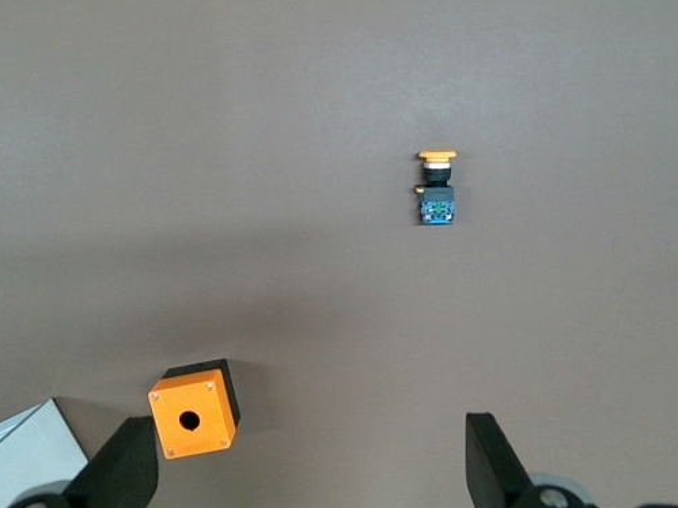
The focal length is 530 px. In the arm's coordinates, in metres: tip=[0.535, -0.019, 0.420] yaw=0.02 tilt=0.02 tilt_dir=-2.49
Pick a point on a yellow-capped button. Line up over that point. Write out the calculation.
Yellow-capped button: pixel (436, 188)
Going straight down, the gripper lands at: (339, 237)
Error right in the picture ≈ 0.102 m
Error up in the picture ≈ 0.055 m
Picture right, in the arm's axes = (cos(yaw), sin(yaw)) = (cos(0.02), sin(0.02)) = (1.000, 0.020)
Picture up, in the arm's axes = (-sin(yaw), cos(yaw)) = (-0.020, 1.000)
Move = error right × picture right + error up × picture up = 0.102 × (1.000, 0.020) + 0.055 × (-0.020, 1.000) = (0.101, 0.057) m
Target = tip + move = (0.535, -0.019) + (0.101, 0.057) = (0.636, 0.038) m
Length of the move = √(0.101² + 0.057²) = 0.116 m
Lined up already (within 0.02 m)? 0.116 ≥ 0.02, so no
